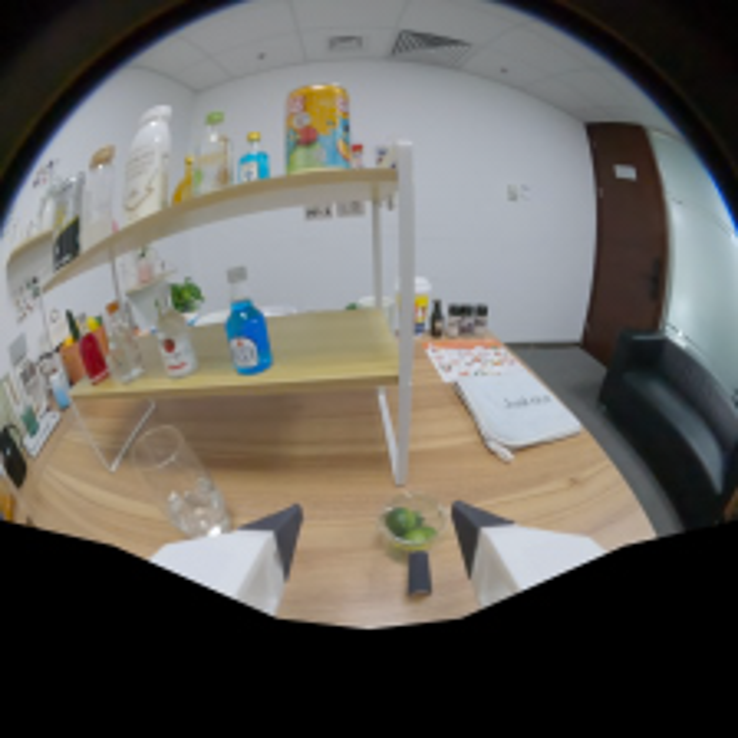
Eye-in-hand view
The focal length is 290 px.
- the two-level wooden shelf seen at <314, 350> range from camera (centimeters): 30.0
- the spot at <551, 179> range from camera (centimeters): 161.6
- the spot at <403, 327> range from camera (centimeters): 22.7
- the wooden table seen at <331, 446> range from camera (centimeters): 39.6
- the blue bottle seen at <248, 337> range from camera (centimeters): 24.0
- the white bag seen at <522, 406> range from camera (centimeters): 42.5
